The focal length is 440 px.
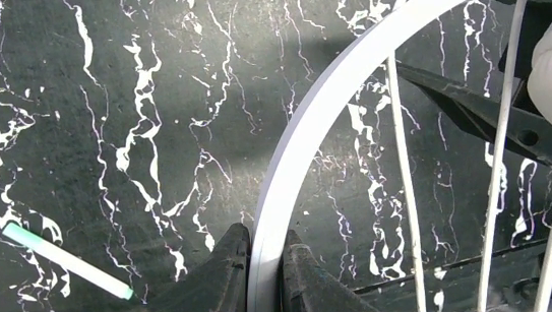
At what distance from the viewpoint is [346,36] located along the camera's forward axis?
41.1 centimetres

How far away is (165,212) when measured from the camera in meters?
0.40

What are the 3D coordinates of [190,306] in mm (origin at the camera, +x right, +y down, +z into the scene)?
(-15, 27, 77)

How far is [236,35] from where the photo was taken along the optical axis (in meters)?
0.39

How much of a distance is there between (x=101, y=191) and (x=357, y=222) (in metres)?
0.25

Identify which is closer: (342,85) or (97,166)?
(342,85)

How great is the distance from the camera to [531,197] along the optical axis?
48.7cm

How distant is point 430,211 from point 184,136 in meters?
0.27

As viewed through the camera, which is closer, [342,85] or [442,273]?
[342,85]

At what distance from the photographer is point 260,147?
41.2cm

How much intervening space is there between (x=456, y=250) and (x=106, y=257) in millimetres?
364

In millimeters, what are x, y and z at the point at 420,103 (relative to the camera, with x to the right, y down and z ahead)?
(142, -52, 438)

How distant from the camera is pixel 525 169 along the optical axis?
478 mm

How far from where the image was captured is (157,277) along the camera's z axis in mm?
411

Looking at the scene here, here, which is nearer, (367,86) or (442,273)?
(367,86)

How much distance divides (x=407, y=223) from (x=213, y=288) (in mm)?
403

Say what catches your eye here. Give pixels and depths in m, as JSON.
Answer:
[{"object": "headband", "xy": [307, 145], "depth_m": 0.109}]

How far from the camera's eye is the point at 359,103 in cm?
42.5
